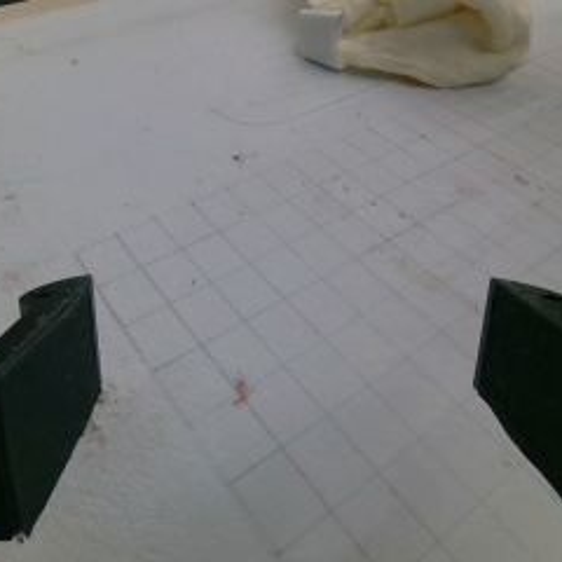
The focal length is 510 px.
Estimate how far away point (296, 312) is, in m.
0.200
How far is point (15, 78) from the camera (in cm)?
32.3
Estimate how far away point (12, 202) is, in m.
0.241
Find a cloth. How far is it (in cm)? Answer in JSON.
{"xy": [450, 43], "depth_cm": 31.9}
